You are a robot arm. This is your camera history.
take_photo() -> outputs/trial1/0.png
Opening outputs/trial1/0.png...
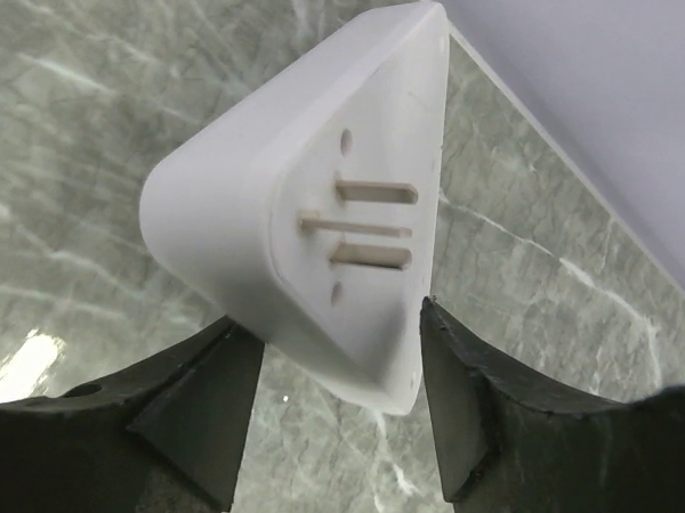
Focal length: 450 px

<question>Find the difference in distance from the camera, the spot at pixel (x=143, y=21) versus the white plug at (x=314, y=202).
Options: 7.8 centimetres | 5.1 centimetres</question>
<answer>5.1 centimetres</answer>
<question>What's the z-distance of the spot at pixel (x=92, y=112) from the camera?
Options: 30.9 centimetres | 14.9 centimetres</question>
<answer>14.9 centimetres</answer>
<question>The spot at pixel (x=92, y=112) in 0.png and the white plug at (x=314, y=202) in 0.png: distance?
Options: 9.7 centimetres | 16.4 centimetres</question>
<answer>9.7 centimetres</answer>
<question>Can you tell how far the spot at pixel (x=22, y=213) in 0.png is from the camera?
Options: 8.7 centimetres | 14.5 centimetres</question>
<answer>14.5 centimetres</answer>
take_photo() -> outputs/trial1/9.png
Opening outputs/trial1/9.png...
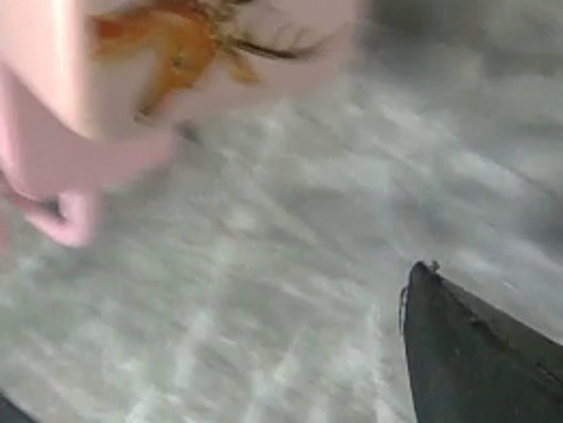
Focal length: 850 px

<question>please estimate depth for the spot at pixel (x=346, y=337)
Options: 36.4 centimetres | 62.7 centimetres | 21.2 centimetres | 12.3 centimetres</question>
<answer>21.2 centimetres</answer>
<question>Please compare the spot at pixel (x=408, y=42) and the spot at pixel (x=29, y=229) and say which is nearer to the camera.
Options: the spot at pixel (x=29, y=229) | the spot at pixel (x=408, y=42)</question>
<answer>the spot at pixel (x=408, y=42)</answer>
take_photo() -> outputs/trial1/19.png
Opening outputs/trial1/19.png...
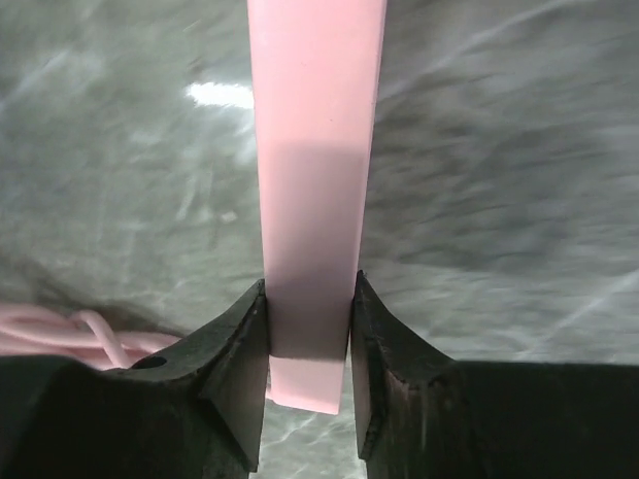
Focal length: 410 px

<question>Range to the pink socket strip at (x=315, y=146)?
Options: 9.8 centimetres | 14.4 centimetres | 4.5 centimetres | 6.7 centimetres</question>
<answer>9.8 centimetres</answer>
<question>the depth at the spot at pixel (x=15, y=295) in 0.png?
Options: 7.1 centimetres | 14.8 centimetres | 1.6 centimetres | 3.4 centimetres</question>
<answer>14.8 centimetres</answer>
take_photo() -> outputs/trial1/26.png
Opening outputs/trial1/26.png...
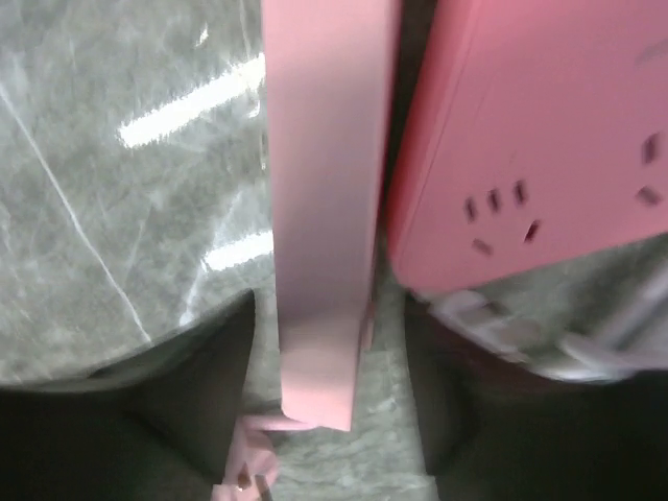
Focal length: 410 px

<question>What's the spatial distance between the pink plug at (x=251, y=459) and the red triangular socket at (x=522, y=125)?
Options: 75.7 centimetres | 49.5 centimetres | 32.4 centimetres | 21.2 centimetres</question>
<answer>21.2 centimetres</answer>
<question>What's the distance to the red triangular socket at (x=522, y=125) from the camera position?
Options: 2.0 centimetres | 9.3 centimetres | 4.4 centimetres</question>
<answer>9.3 centimetres</answer>
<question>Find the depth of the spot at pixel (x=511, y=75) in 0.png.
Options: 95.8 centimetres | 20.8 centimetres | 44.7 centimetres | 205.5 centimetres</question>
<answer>20.8 centimetres</answer>
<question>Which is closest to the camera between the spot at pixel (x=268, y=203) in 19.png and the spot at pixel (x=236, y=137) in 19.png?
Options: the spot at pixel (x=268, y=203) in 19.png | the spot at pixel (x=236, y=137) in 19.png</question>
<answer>the spot at pixel (x=268, y=203) in 19.png</answer>
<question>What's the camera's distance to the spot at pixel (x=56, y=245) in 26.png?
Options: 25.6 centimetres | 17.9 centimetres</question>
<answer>17.9 centimetres</answer>
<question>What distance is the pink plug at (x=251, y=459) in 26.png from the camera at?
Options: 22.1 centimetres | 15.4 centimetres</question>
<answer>22.1 centimetres</answer>
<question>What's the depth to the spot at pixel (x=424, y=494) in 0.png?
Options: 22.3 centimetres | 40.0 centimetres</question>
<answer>22.3 centimetres</answer>
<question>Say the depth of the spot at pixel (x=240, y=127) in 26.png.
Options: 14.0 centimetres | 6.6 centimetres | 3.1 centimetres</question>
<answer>14.0 centimetres</answer>
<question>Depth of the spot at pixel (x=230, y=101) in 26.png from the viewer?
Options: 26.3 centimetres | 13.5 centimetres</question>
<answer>13.5 centimetres</answer>
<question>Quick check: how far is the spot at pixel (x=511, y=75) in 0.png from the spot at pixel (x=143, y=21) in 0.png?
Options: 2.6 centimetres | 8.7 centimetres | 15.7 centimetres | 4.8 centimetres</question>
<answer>15.7 centimetres</answer>
